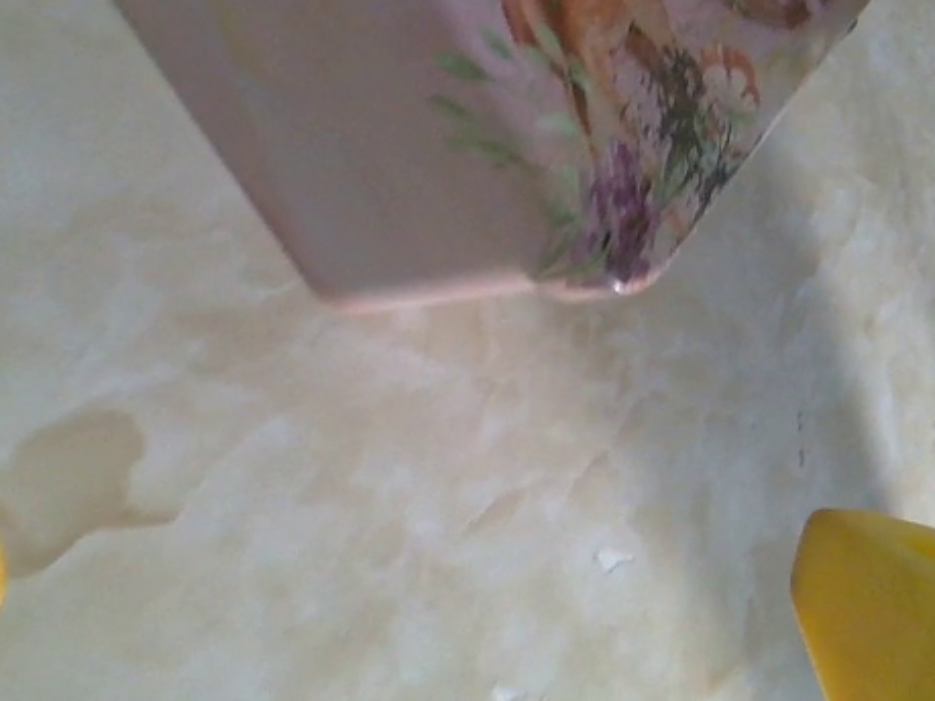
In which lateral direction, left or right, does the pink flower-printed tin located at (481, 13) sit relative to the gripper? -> Right
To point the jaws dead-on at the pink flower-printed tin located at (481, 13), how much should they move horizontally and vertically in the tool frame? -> Right by 0.5 in / up by 2.0 in
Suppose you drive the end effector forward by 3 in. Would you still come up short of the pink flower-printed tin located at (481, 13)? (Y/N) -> N
